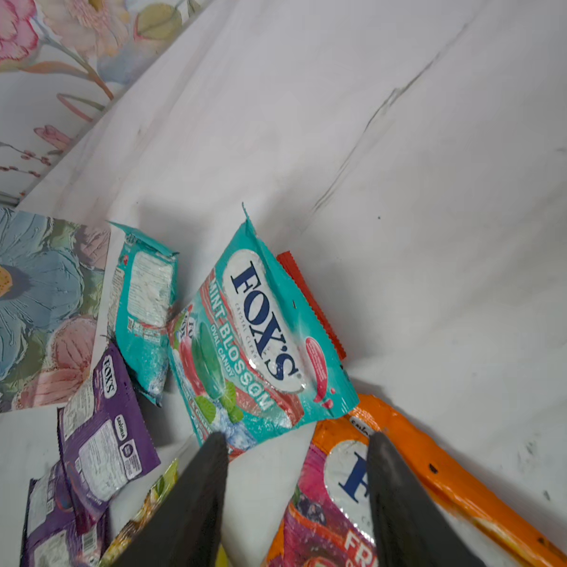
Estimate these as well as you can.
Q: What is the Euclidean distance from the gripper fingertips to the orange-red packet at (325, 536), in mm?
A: 129 mm
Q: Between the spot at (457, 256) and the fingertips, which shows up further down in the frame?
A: the fingertips
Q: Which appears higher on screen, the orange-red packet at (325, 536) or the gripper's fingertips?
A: the gripper's fingertips
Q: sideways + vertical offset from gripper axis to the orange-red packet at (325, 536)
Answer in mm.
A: right: 20 mm / down: 122 mm
